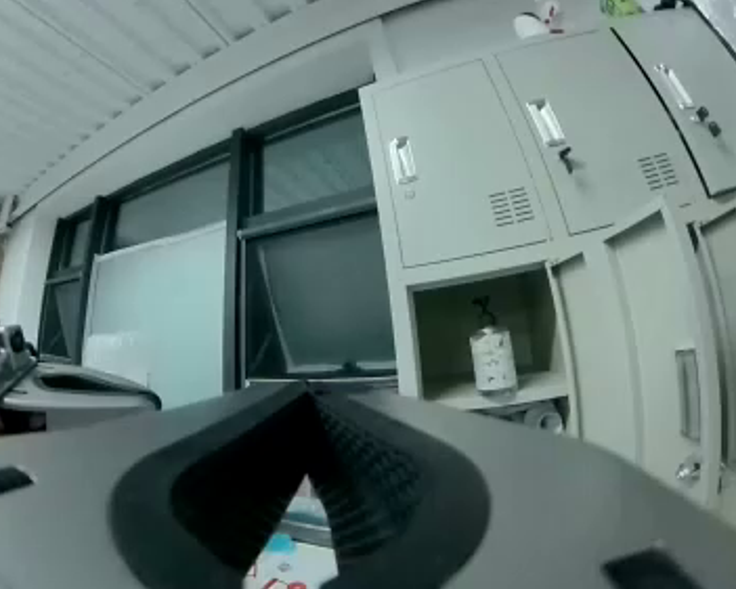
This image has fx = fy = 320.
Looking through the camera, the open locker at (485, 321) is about 58.8 cm away.
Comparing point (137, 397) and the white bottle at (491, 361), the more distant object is the white bottle at (491, 361).
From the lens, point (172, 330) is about 168.0 cm away.
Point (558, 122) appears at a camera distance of 51.0 cm.
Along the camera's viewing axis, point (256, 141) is 176.3 cm out.
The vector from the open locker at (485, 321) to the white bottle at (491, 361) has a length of 7.5 cm.
